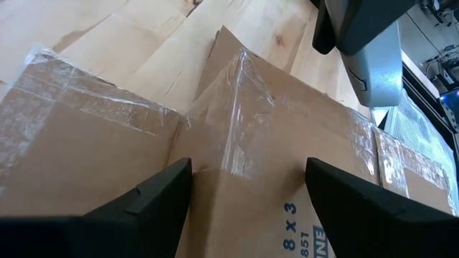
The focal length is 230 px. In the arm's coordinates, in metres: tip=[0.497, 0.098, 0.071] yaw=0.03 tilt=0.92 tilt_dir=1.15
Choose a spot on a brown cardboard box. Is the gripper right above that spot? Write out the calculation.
Brown cardboard box: pixel (87, 135)
Where the gripper would land: (251, 168)
Gap right in the image ≈ -0.073 m
Gap up in the image ≈ 0.028 m
Image right, in the arm's axes = (cos(yaw), sin(yaw)) = (cos(0.03), sin(0.03)) = (1.000, 0.030)
Image up, in the arm's axes = (-sin(yaw), cos(yaw)) = (-0.030, 1.000)
Move = gap right · image right + gap up · image up = -0.073 · (1.000, 0.030) + 0.028 · (-0.030, 1.000) = (-0.074, 0.026) m
New position = tip + move = (0.497, 0.098) + (-0.074, 0.026) = (0.423, 0.124) m
Length of the move = √((-0.074)² + 0.026²) = 0.078 m
Lined up (within 0.02 m)? 0.078 ≥ 0.02, so no
